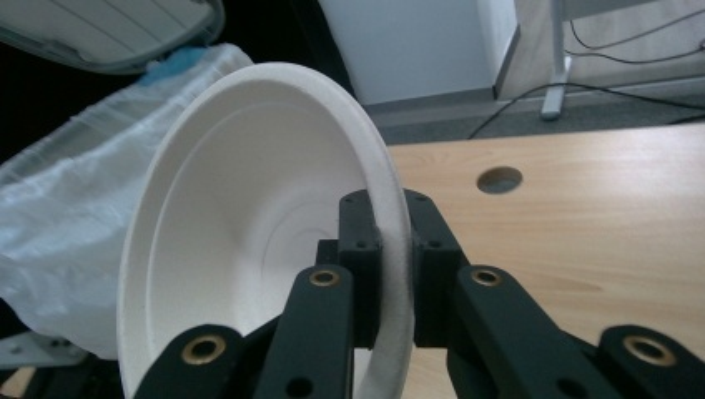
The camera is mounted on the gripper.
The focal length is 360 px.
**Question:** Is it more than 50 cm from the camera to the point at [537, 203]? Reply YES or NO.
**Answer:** NO

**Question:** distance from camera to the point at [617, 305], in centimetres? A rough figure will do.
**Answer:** about 26 cm

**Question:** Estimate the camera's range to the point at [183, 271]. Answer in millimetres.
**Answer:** about 202 mm

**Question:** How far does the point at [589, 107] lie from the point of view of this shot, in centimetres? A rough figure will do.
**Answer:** about 142 cm

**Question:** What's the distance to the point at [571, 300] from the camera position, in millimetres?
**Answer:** about 278 mm

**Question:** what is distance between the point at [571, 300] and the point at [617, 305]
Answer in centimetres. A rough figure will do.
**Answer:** about 3 cm

